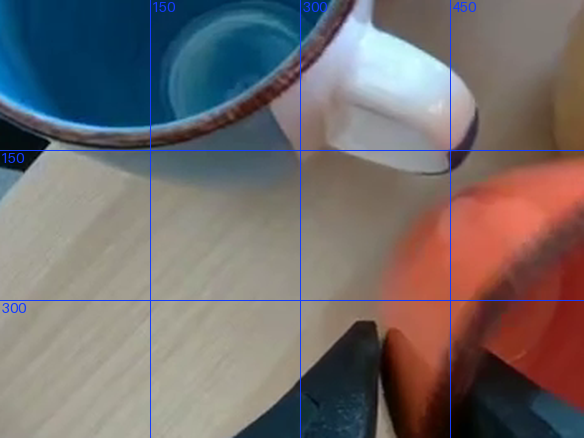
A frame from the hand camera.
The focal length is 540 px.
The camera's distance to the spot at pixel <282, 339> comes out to 18.9 centimetres.
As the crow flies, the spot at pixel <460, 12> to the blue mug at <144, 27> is 10.9 centimetres.
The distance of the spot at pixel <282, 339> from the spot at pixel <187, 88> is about 9.4 centimetres.
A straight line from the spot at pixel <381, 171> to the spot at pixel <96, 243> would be 10.6 centimetres long.
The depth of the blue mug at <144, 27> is 17.2 centimetres.
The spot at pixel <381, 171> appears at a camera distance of 19.0 centimetres.
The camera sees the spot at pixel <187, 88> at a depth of 19.5 centimetres.
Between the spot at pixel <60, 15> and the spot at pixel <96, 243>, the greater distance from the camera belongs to the spot at pixel <96, 243>.
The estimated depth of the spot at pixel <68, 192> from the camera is 20.4 centimetres.
